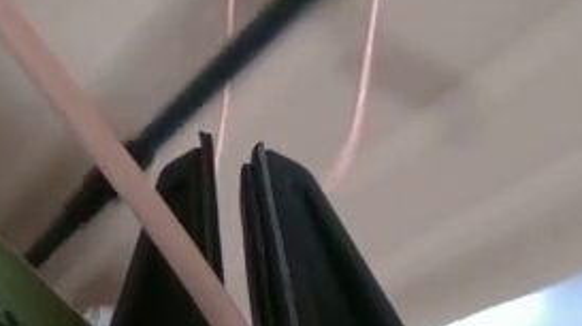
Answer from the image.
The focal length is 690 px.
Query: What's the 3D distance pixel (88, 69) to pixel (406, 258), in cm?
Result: Just about 56.5cm.
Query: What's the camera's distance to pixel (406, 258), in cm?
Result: The camera is 108.6cm from pixel (406, 258).
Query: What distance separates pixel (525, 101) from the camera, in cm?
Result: About 85.5cm.
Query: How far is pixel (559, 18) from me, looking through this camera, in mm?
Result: 773mm or so.
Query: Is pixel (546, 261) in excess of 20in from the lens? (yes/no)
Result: yes
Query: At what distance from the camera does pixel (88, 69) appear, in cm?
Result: Around 78.1cm.
